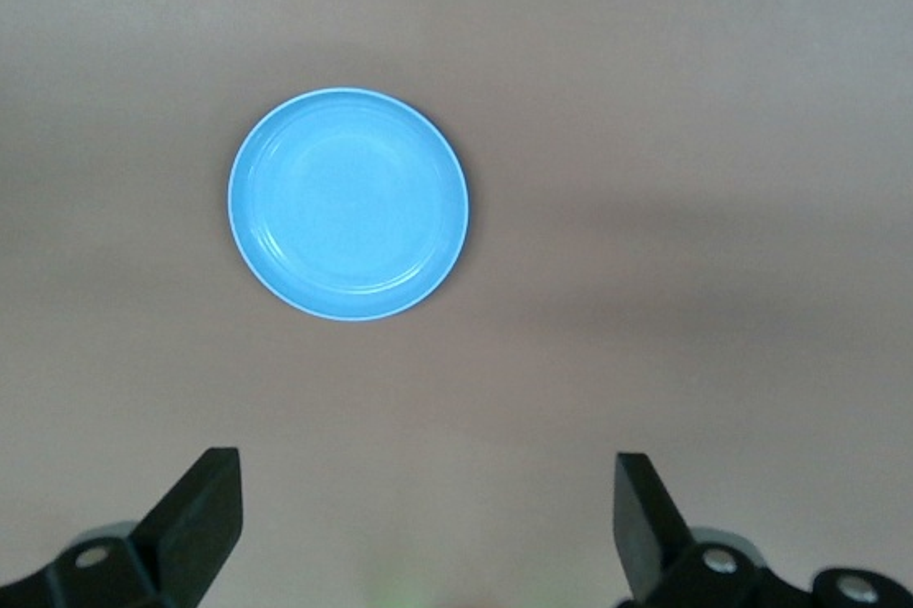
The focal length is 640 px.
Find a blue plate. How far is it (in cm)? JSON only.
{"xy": [348, 189], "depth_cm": 54.0}
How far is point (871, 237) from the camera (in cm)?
57.5
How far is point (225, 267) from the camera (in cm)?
56.0
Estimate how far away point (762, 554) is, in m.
0.662
